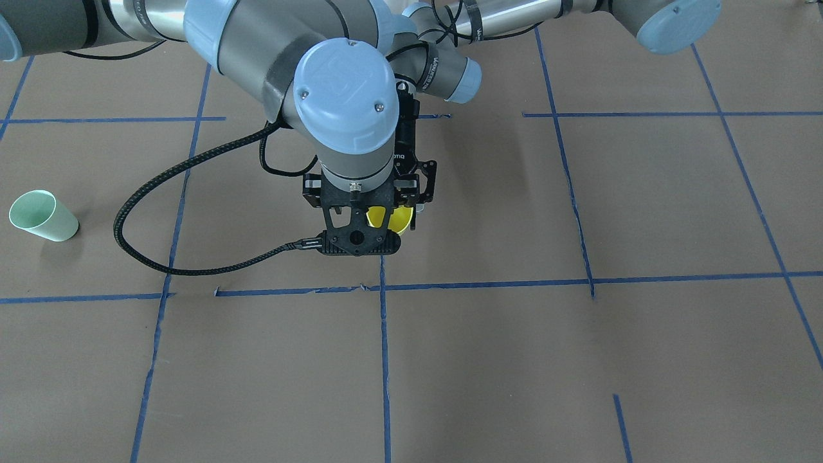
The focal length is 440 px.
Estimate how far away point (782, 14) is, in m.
1.194
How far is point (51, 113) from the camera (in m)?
0.963
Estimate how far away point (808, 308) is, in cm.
85.2
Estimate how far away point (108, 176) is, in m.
0.905
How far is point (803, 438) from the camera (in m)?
0.756
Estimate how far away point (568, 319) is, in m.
0.822
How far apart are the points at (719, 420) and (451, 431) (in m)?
0.462
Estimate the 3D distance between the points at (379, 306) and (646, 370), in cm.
49.1
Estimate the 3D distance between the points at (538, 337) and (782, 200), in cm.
64.4
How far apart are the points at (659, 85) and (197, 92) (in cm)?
108.4
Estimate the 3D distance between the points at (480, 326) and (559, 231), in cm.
26.0
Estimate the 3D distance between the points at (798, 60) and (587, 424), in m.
1.096
